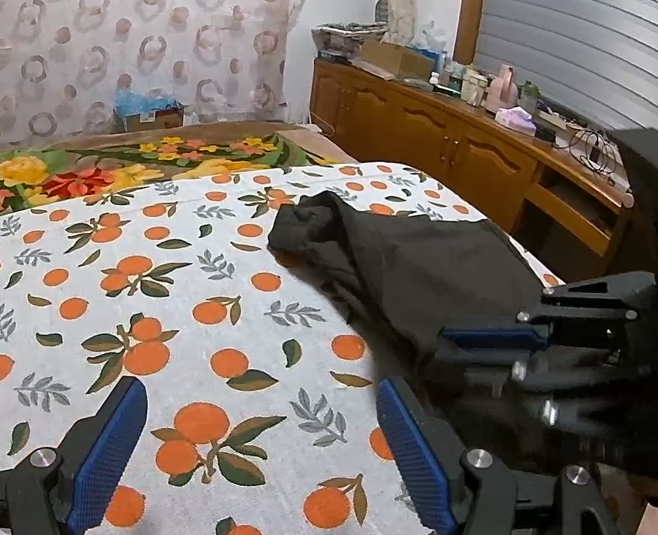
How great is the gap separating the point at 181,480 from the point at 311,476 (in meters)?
0.06

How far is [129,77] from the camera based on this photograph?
153.6 centimetres

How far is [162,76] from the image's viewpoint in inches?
64.02

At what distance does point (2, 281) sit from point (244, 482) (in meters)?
0.23

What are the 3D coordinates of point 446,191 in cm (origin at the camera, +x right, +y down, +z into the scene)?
(15.5, -9.8, 46.6)

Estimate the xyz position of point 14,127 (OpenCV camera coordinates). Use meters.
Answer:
(-1.537, -0.763, 1.307)

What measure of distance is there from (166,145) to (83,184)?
359mm

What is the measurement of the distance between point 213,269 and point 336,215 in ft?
0.33

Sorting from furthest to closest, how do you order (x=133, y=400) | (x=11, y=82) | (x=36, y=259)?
1. (x=11, y=82)
2. (x=36, y=259)
3. (x=133, y=400)

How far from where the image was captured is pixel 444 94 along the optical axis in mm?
1598

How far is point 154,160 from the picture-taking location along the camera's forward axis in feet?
3.42

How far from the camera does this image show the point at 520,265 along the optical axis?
1.132ft

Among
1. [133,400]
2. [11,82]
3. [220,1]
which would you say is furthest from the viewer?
[220,1]

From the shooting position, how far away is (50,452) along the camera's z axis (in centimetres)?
6.0

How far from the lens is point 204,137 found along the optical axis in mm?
1233

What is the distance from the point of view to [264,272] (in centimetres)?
26.8

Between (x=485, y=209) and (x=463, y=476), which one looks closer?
(x=463, y=476)

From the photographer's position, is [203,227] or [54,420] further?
[203,227]

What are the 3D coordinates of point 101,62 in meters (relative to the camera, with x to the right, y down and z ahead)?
(-1.063, -1.059, 1.411)

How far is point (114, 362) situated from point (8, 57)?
6.496 feet

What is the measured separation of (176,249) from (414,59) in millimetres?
1764

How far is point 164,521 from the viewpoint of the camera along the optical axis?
12.1 cm

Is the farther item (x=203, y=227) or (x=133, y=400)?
(x=203, y=227)
